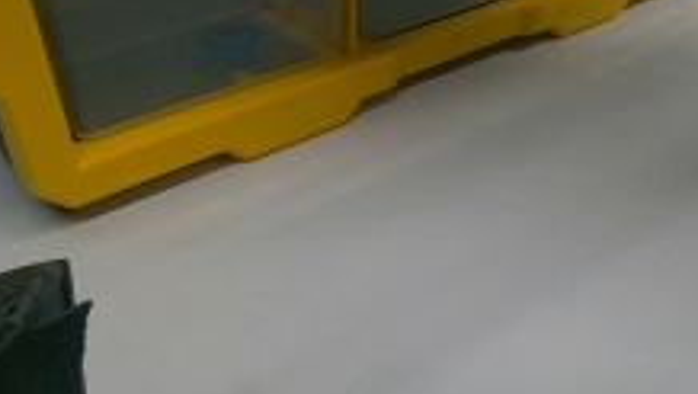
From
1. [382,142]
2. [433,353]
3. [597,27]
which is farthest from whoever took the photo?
[597,27]

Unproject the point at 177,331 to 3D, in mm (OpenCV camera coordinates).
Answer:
(-51, 40, 205)

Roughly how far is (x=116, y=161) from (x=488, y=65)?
187mm

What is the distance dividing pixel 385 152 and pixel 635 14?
7.93 inches

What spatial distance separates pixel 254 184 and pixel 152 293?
6.4cm

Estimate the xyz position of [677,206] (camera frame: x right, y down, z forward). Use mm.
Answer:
(119, 4, 251)

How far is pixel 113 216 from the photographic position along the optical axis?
24.9 cm

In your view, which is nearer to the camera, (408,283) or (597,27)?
(408,283)

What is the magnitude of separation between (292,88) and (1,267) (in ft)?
0.40

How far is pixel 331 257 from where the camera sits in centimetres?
23.0

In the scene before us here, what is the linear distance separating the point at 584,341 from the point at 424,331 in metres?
0.05

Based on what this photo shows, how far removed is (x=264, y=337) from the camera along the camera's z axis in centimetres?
20.3

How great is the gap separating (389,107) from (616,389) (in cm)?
16.5

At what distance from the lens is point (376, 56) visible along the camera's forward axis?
0.30 metres

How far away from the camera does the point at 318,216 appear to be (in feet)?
0.81

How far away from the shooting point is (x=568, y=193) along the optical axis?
258mm

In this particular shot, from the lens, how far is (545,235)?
0.785 feet

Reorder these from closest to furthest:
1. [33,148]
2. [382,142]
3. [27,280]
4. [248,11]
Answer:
[27,280] < [33,148] < [248,11] < [382,142]

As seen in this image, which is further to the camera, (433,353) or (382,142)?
(382,142)

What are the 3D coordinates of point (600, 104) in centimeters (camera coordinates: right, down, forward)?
(11.3, -4.1, 31.3)

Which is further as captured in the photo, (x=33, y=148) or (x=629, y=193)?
(x=629, y=193)

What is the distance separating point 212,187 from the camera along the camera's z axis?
26.3cm

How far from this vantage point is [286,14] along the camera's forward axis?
0.880 feet
